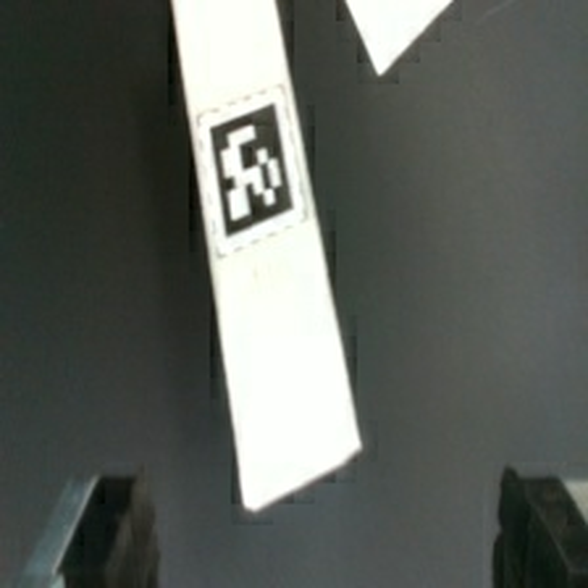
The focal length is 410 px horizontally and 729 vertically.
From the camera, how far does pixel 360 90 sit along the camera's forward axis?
16.0 cm

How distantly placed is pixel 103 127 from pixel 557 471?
0.172 m

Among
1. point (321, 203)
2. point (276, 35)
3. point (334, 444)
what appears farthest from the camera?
point (321, 203)

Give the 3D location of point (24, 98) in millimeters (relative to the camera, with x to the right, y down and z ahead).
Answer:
(-102, -40, 155)

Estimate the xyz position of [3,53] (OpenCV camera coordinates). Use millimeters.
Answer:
(-112, -51, 157)

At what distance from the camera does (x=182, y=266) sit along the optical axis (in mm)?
145

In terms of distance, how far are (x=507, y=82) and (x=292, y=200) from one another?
0.100 metres

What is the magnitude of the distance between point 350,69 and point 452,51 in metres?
0.041

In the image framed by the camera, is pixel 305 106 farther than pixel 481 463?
Yes

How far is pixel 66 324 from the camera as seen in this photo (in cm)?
14.0

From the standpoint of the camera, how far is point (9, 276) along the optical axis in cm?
14.2

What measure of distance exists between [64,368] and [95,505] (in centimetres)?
7.7

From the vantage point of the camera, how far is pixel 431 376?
0.142 metres

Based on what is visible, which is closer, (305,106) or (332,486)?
(332,486)

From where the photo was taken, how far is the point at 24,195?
0.485ft

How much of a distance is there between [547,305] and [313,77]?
0.318ft

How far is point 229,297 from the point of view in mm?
112

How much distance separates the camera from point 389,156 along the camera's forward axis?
15.6cm

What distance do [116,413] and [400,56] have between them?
12.7 cm

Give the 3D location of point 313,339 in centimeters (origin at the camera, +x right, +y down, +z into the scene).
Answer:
(0.4, 0.8, 11.1)

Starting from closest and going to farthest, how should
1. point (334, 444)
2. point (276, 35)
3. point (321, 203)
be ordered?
1. point (334, 444)
2. point (276, 35)
3. point (321, 203)

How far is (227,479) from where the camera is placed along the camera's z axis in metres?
0.134
